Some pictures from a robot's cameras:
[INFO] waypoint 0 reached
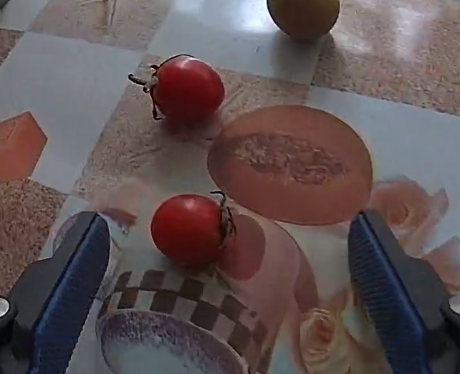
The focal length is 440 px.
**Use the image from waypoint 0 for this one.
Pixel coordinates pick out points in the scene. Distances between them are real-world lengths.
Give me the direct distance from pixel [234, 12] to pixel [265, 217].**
Roughly 88 millimetres.

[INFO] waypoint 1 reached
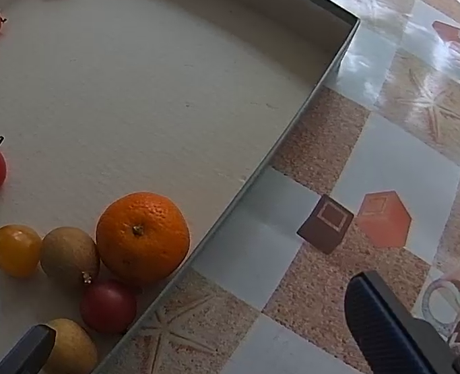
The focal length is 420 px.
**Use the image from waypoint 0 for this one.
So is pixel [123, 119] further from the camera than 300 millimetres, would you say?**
no

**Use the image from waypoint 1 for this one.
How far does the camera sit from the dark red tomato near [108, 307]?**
Depth: 150 millimetres.

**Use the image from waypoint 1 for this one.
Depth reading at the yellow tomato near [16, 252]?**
I'd say 153 millimetres.

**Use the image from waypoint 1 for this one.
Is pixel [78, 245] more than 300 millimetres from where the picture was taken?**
no

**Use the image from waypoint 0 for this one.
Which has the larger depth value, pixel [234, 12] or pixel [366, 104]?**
Pixel [234, 12] lies farther out.

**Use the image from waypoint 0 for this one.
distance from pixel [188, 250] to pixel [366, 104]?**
My estimate is 78 millimetres.

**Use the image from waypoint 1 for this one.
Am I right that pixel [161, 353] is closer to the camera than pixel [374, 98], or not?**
yes

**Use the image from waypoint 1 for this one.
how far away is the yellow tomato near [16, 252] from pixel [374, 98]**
That's roughly 203 millimetres.

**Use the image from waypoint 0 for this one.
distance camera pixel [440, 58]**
It's 148 millimetres away.

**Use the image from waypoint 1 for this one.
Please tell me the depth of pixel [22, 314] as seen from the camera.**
It's roughly 161 millimetres from the lens.

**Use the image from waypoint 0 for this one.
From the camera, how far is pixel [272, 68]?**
That's 154 millimetres.

